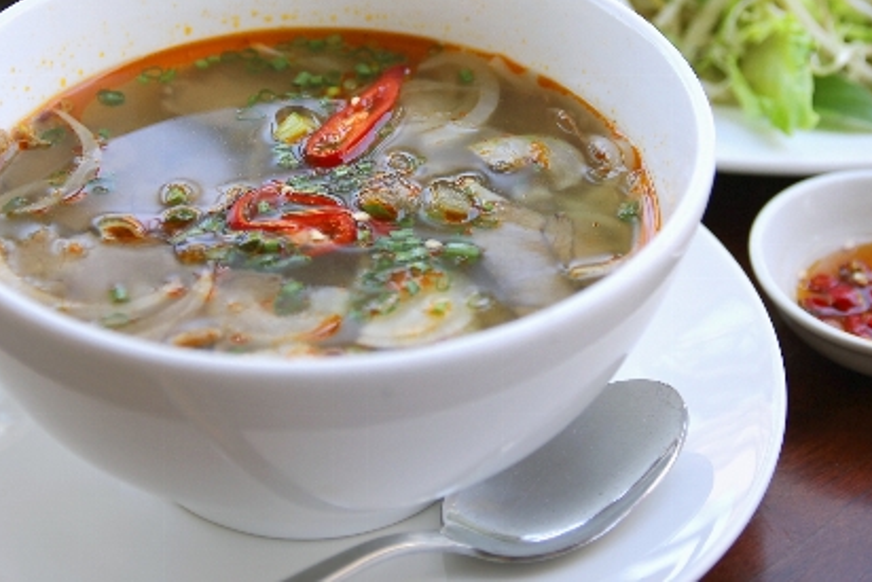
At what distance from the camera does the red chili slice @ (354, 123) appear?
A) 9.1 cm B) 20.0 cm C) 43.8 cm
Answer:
C
